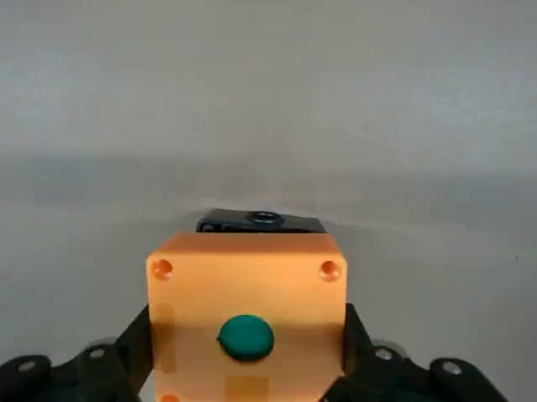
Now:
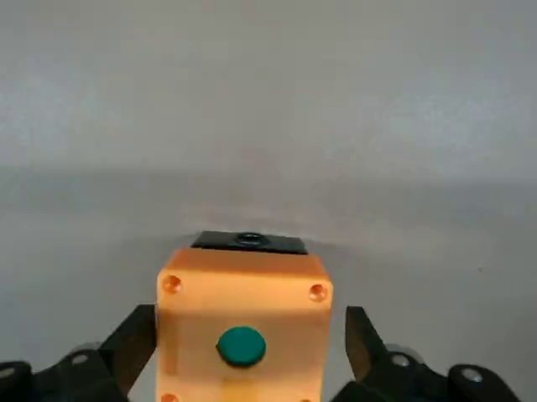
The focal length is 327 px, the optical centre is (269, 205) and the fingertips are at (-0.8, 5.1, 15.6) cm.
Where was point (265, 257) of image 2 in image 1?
[273, 237]
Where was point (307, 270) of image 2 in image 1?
[318, 247]
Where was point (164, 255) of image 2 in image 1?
[165, 237]
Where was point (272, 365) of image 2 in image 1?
[282, 359]
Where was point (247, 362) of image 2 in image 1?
[254, 356]
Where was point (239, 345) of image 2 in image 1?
[244, 337]
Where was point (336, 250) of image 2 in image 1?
[356, 232]
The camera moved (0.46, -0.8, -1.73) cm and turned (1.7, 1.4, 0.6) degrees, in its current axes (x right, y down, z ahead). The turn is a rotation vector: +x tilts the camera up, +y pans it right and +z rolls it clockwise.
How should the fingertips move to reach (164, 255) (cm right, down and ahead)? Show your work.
In image 1: (165, 237)
Lens distortion: small
Corrected for the turn = (165, 237) rotated by (-1.7, -1.4, -0.6) degrees = (156, 248)
Parallax in x = 156 − 164 = -8 px, too small to triangulate
Depth ≈ 21.9 cm
Right of the camera = (x − centre x) × depth / focal length = (164 − 269) × 21.9 / 327 = -7.0 cm
Down from the camera = (y − centre y) × depth / focal length = (255 − 205) × 21.9 / 327 = 3.3 cm
Offset = (right, down, depth) − fingertips = (-7.0, 3.3, 21.9) − (-0.8, 5.1, 15.6) = (-6.2, -1.8, 6.3) cm
Would the fingertips close on that exact spot? no
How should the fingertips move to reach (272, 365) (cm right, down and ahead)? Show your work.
In image 1: (282, 359)
Lens distortion: small
Corrected for the turn = (282, 359) rotated by (-1.7, -1.4, -0.6) degrees = (276, 371)
Parallax in y = 371 − 365 = 6 px, too small to triangulate
Depth ≈ 13.8 cm
Right of the camera = (x − centre x) × depth / focal length = (272 − 269) × 13.8 / 327 = 0.1 cm
Down from the camera = (y − centre y) × depth / focal length = (365 − 205) × 13.8 / 327 = 6.8 cm
Offset = (right, down, depth) − fingertips = (0.1, 6.8, 13.8) − (-0.8, 5.1, 15.6) = (0.9, 1.7, -1.8) cm
Would the fingertips close on that exact spot? maybe
